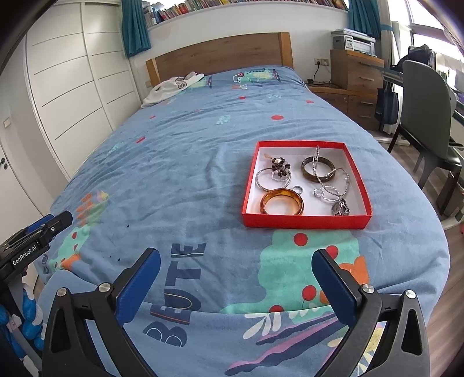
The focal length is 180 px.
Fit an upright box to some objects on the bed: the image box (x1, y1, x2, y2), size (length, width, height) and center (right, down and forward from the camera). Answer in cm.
red box: [242, 141, 372, 229], [21.7, 21.4, 3.1], [13.8, -2.1, 30.7] cm

